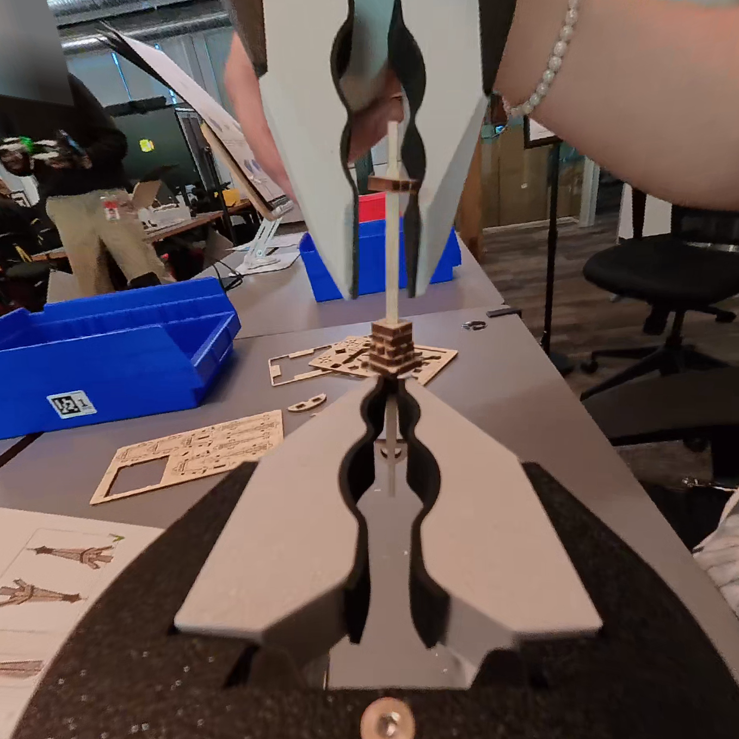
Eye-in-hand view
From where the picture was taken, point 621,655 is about five centimetres away.
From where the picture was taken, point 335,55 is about fifteen centimetres away.
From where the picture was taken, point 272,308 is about eighty-seven centimetres away.
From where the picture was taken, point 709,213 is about one hundred fifty-three centimetres away.
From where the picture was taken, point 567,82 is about twenty-four centimetres away.
